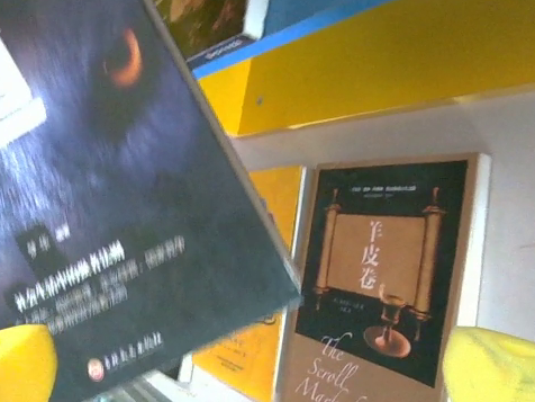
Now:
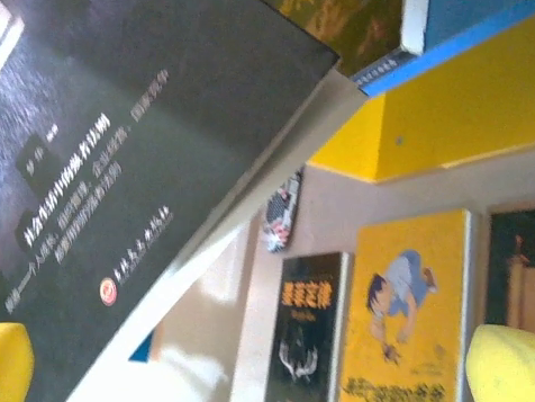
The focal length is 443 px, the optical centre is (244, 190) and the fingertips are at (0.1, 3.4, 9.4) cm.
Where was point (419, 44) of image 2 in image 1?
[259, 30]
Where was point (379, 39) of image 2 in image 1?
[230, 19]
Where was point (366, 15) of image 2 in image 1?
out of view
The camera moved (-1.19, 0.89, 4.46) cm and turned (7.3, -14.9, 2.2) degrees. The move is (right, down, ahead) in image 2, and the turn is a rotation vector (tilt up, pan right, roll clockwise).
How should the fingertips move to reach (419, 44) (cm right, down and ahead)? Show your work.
Same point in image 1: (259, 30)
Lens distortion: small
With the camera's turn undone = (259, 30) rotated by (-7.3, 14.9, -2.2) degrees = (370, 84)
Shift in x = 370 - 419 = -49 px
Pixels from centre = 370 - 244 = 126 px
Depth = (focal length * move right - pixels from centre * move ahead) / shift = (443 * (-1.19) - 126 * 4.46) / (-49) = (-527.17 - 561.96) / (-49) = -1089.13 / (-49) = 22.2 cm
Right of the camera: about 8.9 cm
Down from the camera: about -7.4 cm
From the fingertips = (right, down, depth) - fingertips = (8.9, -7.4, 22.2) - (0.1, 3.4, 9.4) = (8.8, -10.8, 12.8) cm
Would the fingertips close on that exact spot? no
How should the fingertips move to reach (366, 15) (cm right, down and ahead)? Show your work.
Same point in image 1: out of view, so can't triangulate
Depth by eye: about 24.9 cm
Right of the camera: about 7.0 cm
Down from the camera: about -9.9 cm
From the fingertips = (right, down, depth) - fingertips = (7.0, -9.9, 24.9) - (0.1, 3.4, 9.4) = (6.9, -13.3, 15.5) cm
Would the fingertips close on that exact spot? no
